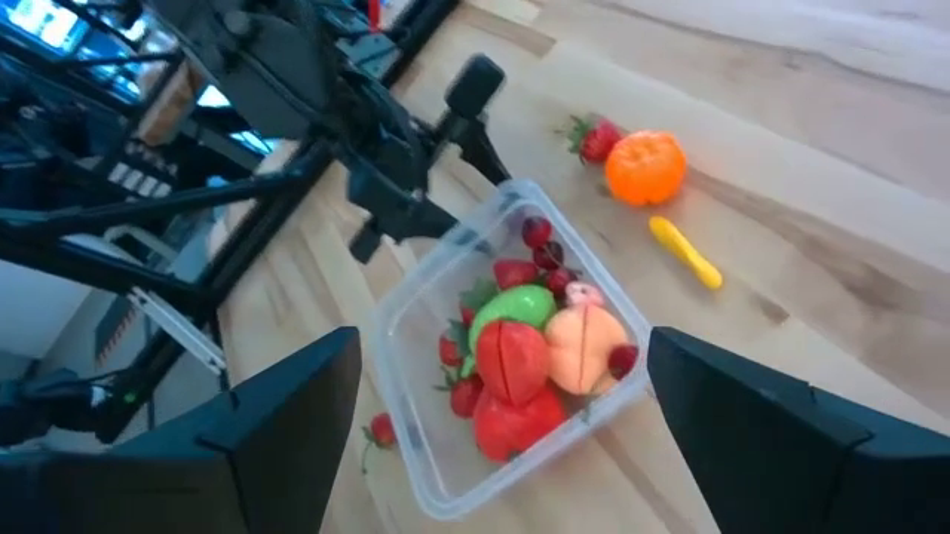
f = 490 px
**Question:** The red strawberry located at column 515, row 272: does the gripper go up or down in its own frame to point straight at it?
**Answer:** The gripper should go down.

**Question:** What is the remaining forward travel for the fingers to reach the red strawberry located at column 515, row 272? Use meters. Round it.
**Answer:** That'd be 0.22 meters.

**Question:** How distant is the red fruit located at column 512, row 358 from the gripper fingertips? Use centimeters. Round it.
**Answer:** Around 17 centimeters, I'd say.

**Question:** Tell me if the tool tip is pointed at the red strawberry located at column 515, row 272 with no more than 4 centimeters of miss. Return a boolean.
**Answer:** False

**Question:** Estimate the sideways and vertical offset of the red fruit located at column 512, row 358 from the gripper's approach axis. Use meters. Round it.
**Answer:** It's 0.01 meters right and 0.09 meters down.

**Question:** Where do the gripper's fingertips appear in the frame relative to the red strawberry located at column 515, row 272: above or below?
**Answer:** The gripper's fingertips appear below the red strawberry located at column 515, row 272 in the frame.

